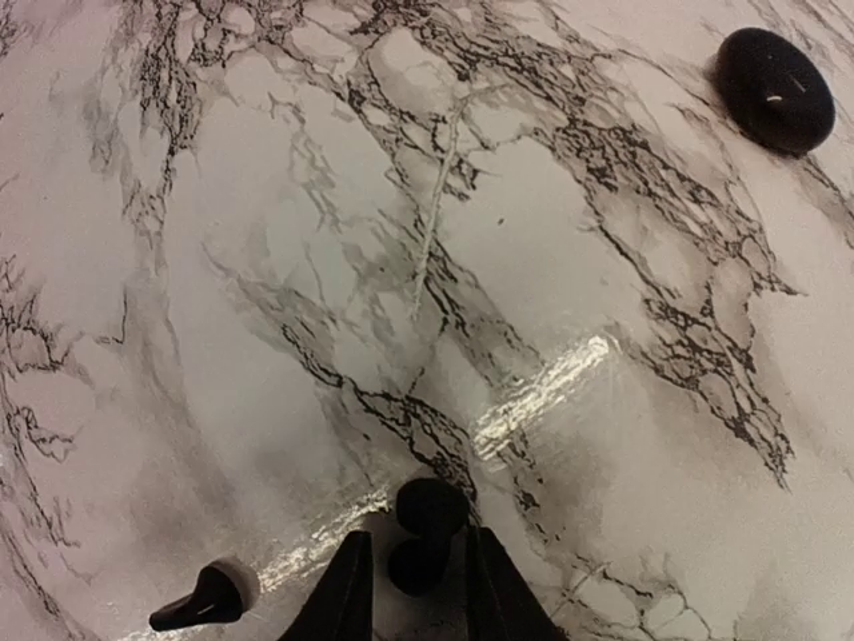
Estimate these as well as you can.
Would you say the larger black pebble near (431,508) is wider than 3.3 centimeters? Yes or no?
No.
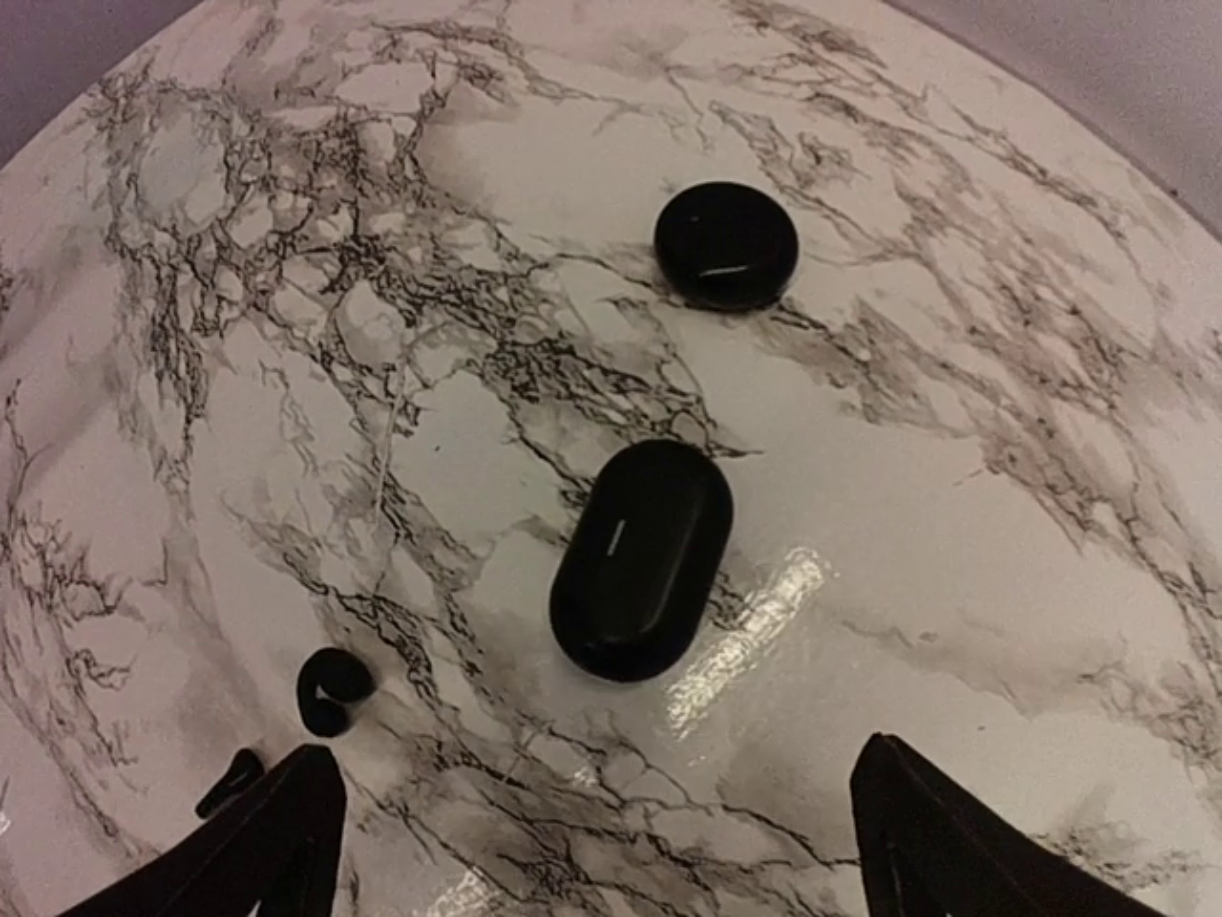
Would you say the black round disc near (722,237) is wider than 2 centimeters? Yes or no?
Yes.
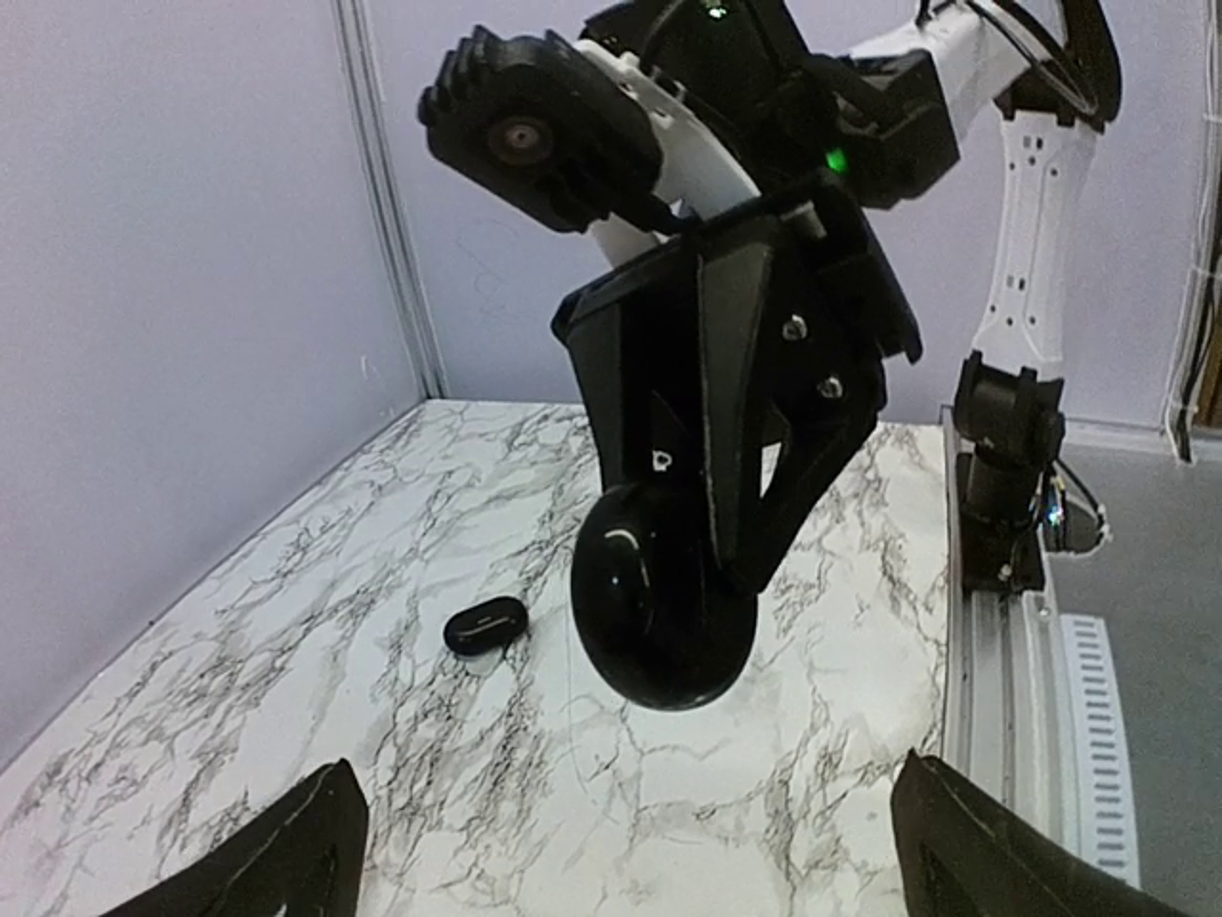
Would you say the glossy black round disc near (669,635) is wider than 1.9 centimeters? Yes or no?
Yes.
